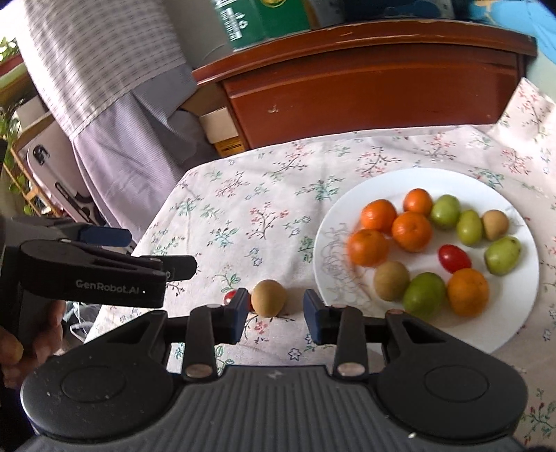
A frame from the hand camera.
Estimate the camera's range to point (432, 218). Answer in cm. -> approximately 19.8 cm
Estimate the camera's range to point (118, 291). Answer in cm. -> approximately 11.2 cm
Estimate the camera's range to point (88, 137). Answer in cm. -> approximately 47.0 cm
Estimate the camera's range to point (254, 339). Answer in cm. -> approximately 19.9 cm
Estimate the camera's range to point (266, 238). Answer in cm. -> approximately 27.4 cm
